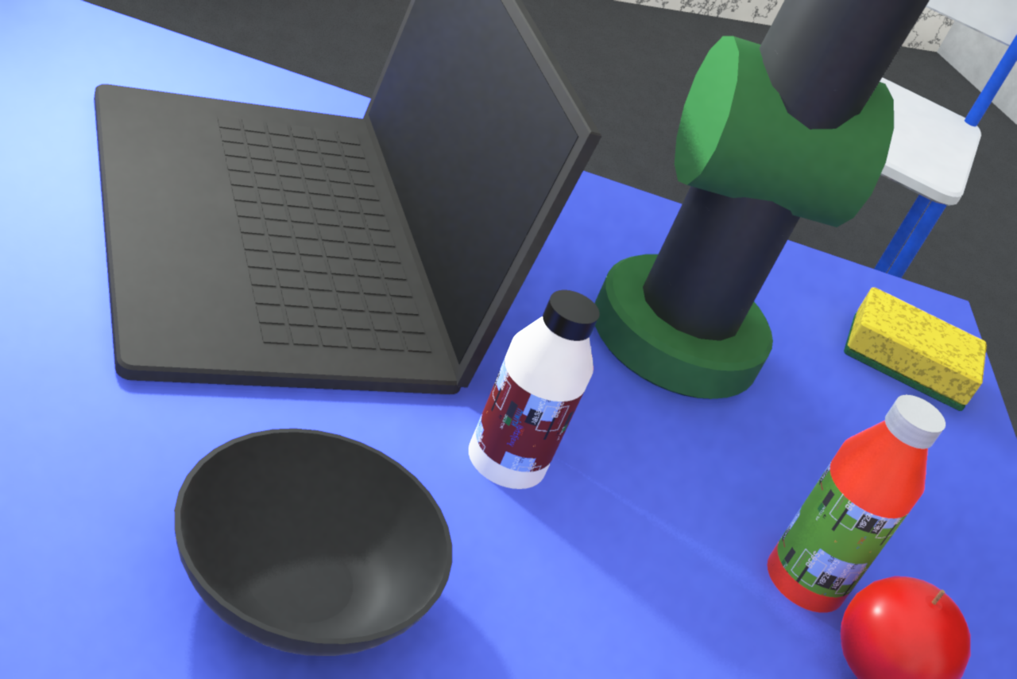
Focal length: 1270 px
- What's the camera depth reading for pixel (420, 149) in centimeters? Digits only.
= 92.4
- what depth is pixel (526, 290) at
Report lengths in centimeters. Digits only.
= 94.5
- camera distance: the laptop at (341, 214) less than the bowl at (311, 541)?
= no
